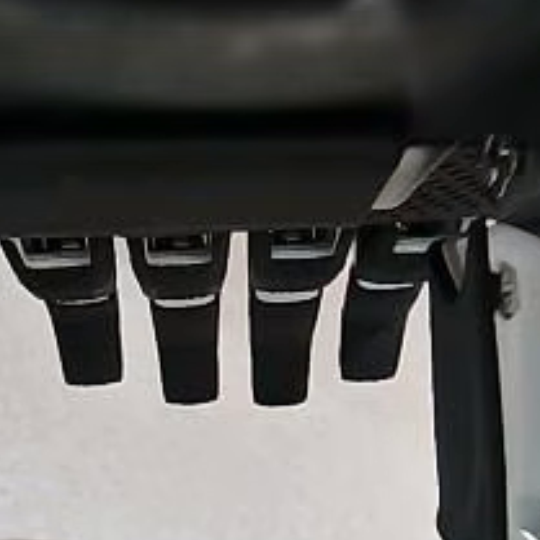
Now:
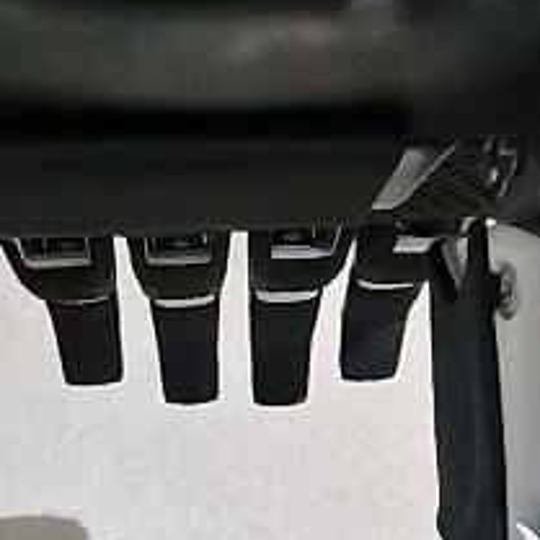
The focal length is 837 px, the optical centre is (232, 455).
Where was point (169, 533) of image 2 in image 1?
out of view
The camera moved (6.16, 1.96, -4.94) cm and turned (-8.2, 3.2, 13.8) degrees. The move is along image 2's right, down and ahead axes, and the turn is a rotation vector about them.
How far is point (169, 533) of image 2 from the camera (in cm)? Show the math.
Match in image 1: out of view, so can't triangulate
Depth by eye: about 63.8 cm
